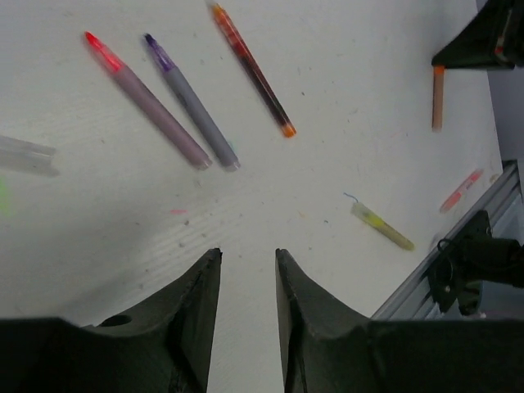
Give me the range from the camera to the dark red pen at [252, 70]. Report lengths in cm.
25 centimeters
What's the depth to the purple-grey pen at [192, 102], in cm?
22 centimeters
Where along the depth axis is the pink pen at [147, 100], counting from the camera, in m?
0.20 meters
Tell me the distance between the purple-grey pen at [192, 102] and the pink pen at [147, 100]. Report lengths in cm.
3 centimeters
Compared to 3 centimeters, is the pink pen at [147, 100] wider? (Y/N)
N
